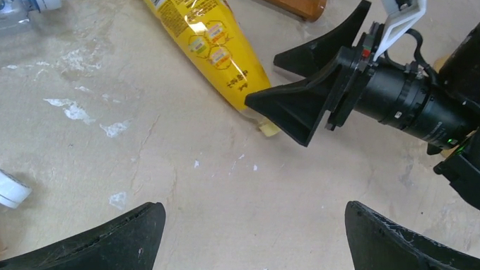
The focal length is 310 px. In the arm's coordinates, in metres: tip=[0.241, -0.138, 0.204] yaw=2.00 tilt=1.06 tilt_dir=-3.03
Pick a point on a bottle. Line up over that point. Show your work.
Bottle: at (203, 36)
Where the gripper would land: (170, 203)
Gap right in the picture ~ 0.012 m
Gap up in the picture ~ 0.160 m
Picture right, in the arm's axes = (cos(yaw), sin(yaw)) = (cos(2.00), sin(2.00)) = (-0.416, 0.909)
Picture up, in the arm's axes = (-sin(yaw), cos(yaw)) = (-0.909, -0.416)
Move = gap right * picture right + gap up * picture up = 0.012 * (-0.416, 0.909) + 0.160 * (-0.909, -0.416) = (-0.150, -0.056) m
Goal = tip + move = (0.241, -0.138) + (-0.150, -0.056) = (0.091, -0.194) m
Distance to move = sqrt((-0.150)**2 + (-0.056)**2) = 0.160 m
Lined up before the move (within 0.02 m)? 0.160 >= 0.02, so no
